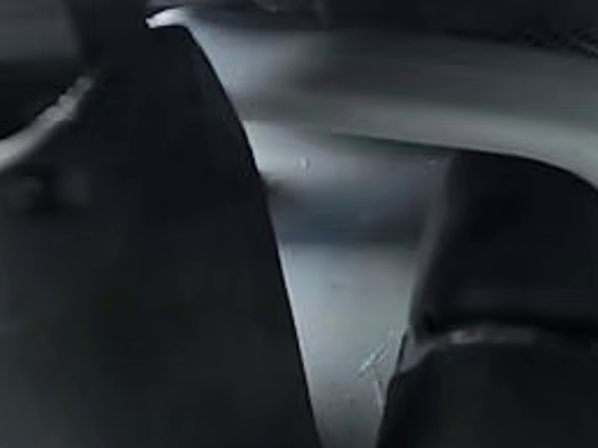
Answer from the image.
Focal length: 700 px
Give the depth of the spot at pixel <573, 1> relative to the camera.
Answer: 5.9 cm
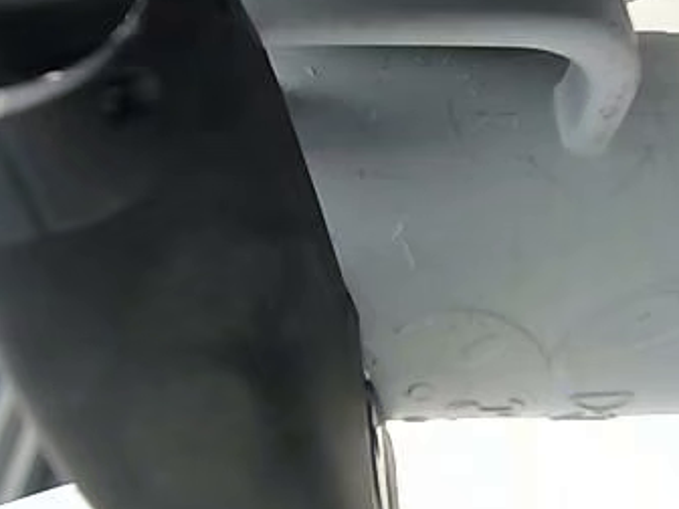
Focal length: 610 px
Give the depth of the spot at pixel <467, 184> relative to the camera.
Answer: 7.8 cm
